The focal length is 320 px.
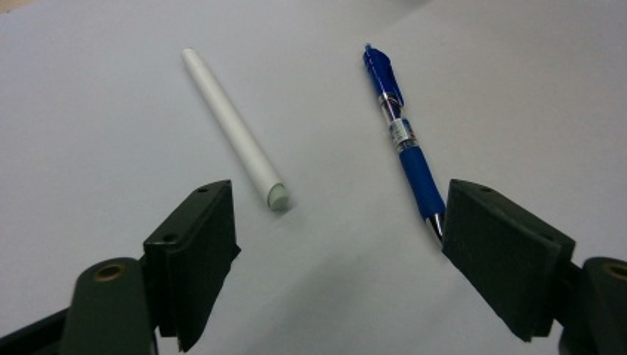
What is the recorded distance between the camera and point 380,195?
163 millimetres

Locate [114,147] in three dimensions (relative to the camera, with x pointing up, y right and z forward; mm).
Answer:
(19, -121, 195)

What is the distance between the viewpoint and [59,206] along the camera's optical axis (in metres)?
0.173

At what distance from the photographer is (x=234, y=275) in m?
0.145

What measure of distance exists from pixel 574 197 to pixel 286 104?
6.45 inches

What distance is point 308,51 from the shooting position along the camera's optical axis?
0.235 m

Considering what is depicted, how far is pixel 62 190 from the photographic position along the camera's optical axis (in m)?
0.179

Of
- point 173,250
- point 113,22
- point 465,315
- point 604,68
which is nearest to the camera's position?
point 173,250

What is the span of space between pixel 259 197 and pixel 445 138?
109 millimetres

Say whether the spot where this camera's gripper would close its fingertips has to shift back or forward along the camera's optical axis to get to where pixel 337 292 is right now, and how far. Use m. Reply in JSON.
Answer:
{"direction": "forward", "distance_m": 0.025}

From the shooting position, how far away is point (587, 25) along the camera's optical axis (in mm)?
231

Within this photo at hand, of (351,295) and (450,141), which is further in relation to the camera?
(450,141)

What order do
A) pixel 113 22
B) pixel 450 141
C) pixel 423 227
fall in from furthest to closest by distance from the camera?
pixel 113 22, pixel 450 141, pixel 423 227

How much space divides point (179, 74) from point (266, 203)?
5.27 inches

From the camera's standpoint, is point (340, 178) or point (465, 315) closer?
point (465, 315)

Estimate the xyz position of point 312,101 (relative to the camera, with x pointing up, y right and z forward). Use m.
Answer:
(0.049, -0.001, 0.205)

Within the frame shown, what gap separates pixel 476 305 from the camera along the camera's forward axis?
132 mm

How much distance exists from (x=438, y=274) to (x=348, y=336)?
0.155 ft

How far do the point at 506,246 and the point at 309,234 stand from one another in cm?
9.3

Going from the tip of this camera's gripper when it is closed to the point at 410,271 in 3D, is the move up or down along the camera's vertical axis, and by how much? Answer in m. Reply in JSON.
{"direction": "down", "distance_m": 0.034}

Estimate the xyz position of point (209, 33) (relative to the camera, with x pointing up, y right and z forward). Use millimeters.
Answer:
(117, -84, 258)

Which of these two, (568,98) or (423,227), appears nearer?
(423,227)

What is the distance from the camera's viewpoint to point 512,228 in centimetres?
7.2

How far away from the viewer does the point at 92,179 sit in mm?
182

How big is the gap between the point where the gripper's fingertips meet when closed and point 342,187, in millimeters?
55

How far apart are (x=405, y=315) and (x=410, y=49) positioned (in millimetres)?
181

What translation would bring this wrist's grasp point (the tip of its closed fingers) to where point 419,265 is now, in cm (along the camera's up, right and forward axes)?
(-3.2, 3.7, 2.9)
